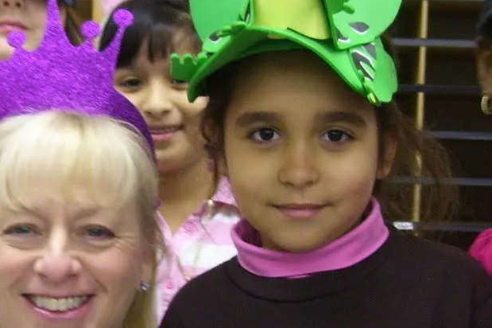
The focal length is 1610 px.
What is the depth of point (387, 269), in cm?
128.4
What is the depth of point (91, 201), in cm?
129.8
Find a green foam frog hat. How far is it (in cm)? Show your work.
Position in the image: (296, 5)
Edge pixels: (191, 5), (400, 1)
Apparent span = √((400 - 191)² + (5 - 1)²) = 209 px
Real span ≈ 16.7 cm
Depth = focal length × real span / apparent span = 1610 × 16.7 / 209 = 128.6 cm
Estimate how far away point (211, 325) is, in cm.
131.2
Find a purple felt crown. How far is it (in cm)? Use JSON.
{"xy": [58, 75], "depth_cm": 135.1}
